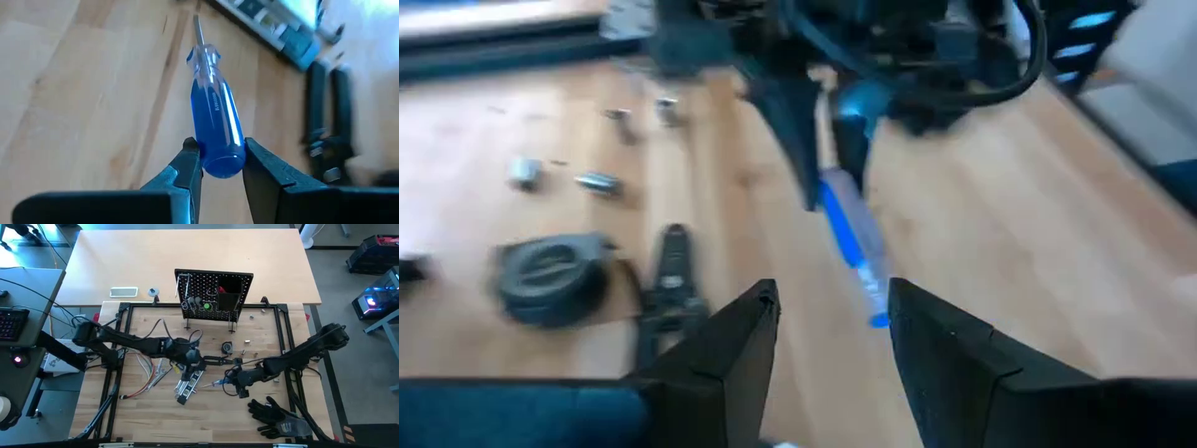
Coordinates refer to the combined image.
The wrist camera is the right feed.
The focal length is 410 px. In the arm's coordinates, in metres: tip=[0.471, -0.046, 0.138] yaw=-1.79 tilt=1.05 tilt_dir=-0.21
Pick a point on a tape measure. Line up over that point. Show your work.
Tape measure: pixel (550, 274)
Where the gripper would land: (826, 431)
Offset right in the picture ≈ -0.166 m
Offset up in the picture ≈ 0.078 m
Picture right, in the arm's axes = (cos(yaw), sin(yaw)) = (cos(-1.79), sin(-1.79)) = (-0.217, -0.976)
Picture up, in the arm's axes = (-sin(yaw), cos(yaw)) = (0.976, -0.217)
Move = offset right * picture right + offset up * picture up = -0.166 * (-0.217, -0.976) + 0.078 * (0.976, -0.217) = (0.112, 0.145) m
Target = tip + move = (0.471, -0.046) + (0.112, 0.145) = (0.583, 0.099) m
Distance to move = sqrt(0.112^2 + 0.145^2) = 0.183 m
Lined up to begin with (within 0.02 m)? 0.183 >= 0.02, so no
